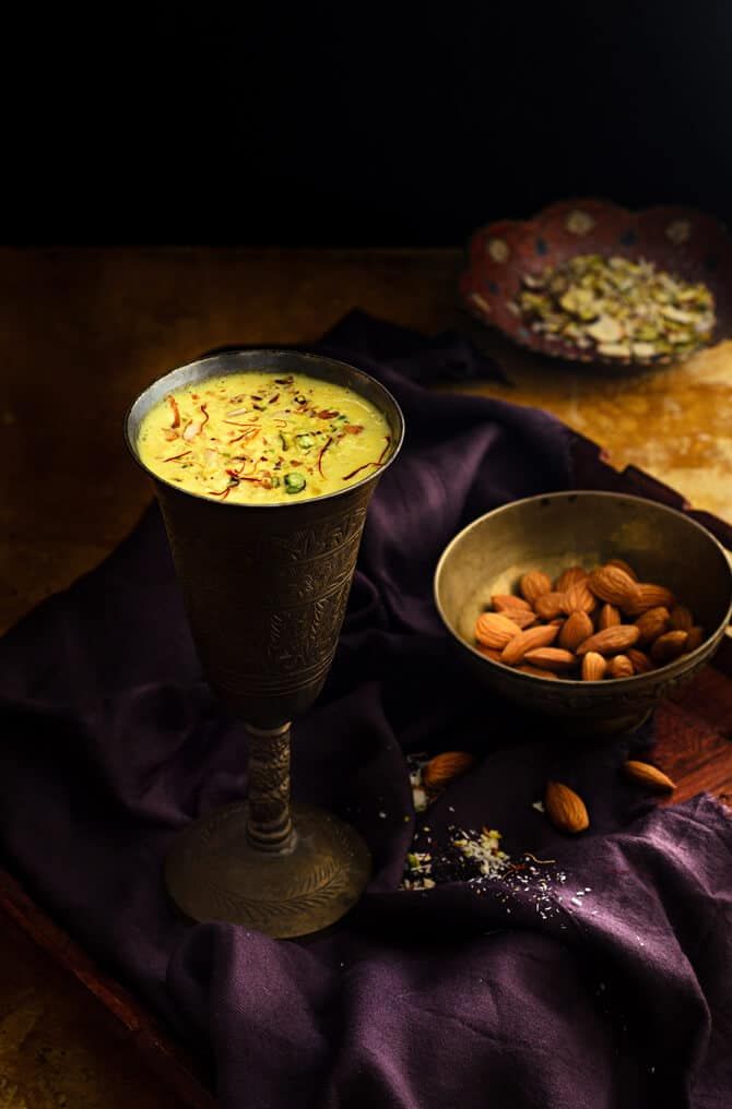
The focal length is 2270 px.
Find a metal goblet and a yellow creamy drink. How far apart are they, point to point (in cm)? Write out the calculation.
Metal goblet: pixel (268, 665), depth: about 63.4 cm
Yellow creamy drink: pixel (264, 438), depth: about 61.8 cm
Offset in the image plane: about 6.2 cm
Depth offset = 63.4 - 61.8 = 1.6 cm
Straight-line distance = sqrt(offset in the image plane^2 + depth offset^2) = sqrt(6.2^2 + 1.6^2) = 6.4 cm
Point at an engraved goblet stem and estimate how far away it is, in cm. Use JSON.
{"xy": [270, 789], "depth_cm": 68.9}
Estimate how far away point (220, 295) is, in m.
1.02
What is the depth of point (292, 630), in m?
0.63
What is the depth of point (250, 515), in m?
0.58
